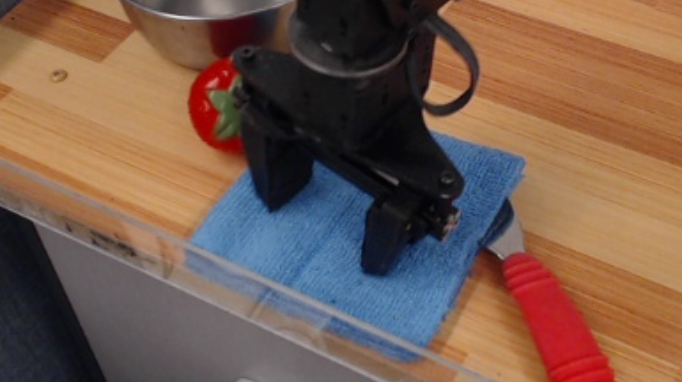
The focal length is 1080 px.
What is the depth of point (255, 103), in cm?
40.5
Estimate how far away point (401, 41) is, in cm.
35.1
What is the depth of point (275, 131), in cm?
40.4
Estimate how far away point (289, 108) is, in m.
0.386
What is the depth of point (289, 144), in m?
0.420
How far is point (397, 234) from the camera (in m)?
0.385
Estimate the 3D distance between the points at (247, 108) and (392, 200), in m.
0.068
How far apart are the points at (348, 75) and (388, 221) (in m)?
0.067
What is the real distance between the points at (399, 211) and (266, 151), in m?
0.061
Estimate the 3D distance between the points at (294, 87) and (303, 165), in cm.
5.7
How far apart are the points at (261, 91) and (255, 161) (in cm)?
3.5
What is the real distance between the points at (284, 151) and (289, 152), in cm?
0.2
